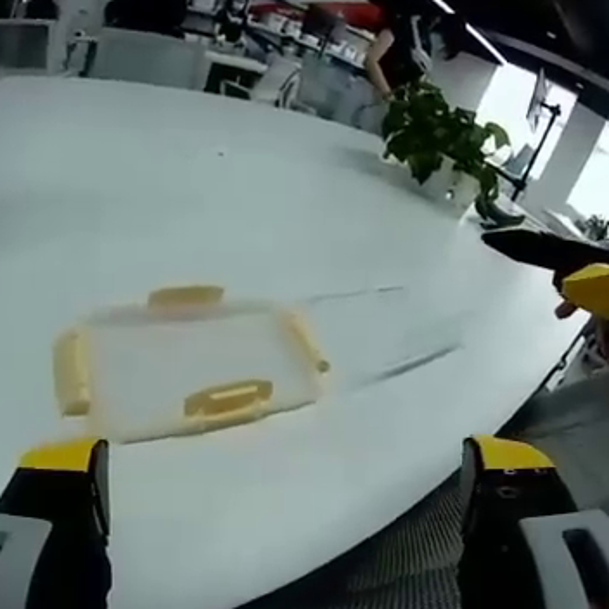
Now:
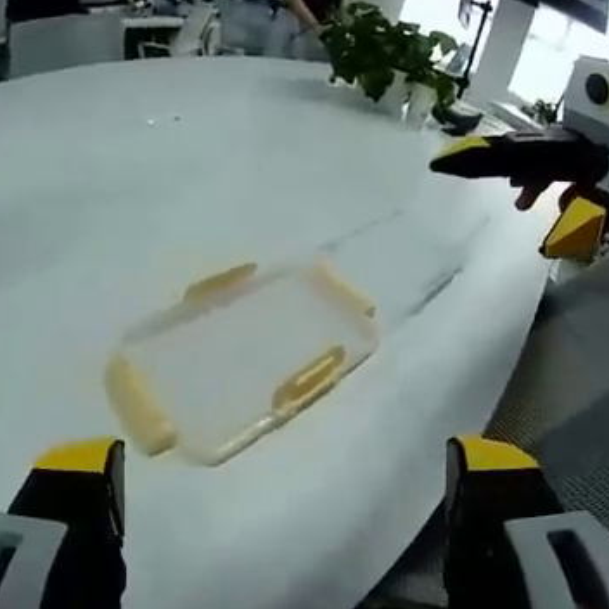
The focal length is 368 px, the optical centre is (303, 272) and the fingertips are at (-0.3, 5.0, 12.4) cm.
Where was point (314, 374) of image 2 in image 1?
[232, 396]
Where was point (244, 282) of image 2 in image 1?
[211, 307]
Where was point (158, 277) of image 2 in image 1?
[142, 278]
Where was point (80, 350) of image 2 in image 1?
[47, 315]
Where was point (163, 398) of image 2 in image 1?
[94, 374]
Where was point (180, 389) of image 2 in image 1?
[114, 373]
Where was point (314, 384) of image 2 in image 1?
[231, 407]
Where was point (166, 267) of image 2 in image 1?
[153, 272]
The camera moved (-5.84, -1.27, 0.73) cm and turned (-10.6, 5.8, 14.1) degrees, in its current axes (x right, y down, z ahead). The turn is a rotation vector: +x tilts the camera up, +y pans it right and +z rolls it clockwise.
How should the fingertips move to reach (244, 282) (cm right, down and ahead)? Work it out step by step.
In image 1: (211, 307)
Lens distortion: small
Corrected for the turn = (211, 307) rotated by (10.6, -5.8, -14.1) degrees = (175, 266)
Shift in x = 175 − 244 = -69 px
Pixels from centre = 175 − 303 = -128 px
Depth = (focal length × move right − pixels from centre × move ahead) ÷ shift = (368 × (-5.84) − (-128) × 0.73) ÷ (-69) = (-2149.12 − (-93.44)) ÷ (-69) = -2055.68 ÷ (-69) = 29.8 cm
Right of the camera = (x − centre x) × depth ÷ focal length = (244 − 303) × 29.8 ÷ 368 = -4.8 cm
Down from the camera = (y − centre y) × depth ÷ focal length = (282 − 272) × 29.8 ÷ 368 = 0.8 cm
From the fingertips = (right, down, depth) − fingertips = (-4.8, 0.8, 29.8) − (-0.3, 5.0, 12.4) = (-4.5, -4.2, 17.4) cm
Would closing now pinch that exact spot? no
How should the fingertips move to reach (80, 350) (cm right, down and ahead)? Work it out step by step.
In image 1: (47, 315)
Lens distortion: too large to triangulate
Depth ≈ 21.3 cm
Right of the camera ≈ -15.1 cm
Down from the camera ≈ 5.3 cm
From the fingertips = (right, down, depth) − fingertips = (-15.1, 5.3, 21.3) − (-0.3, 5.0, 12.4) = (-14.8, 0.3, 8.9) cm
Would closing now pinch that exact spot? no
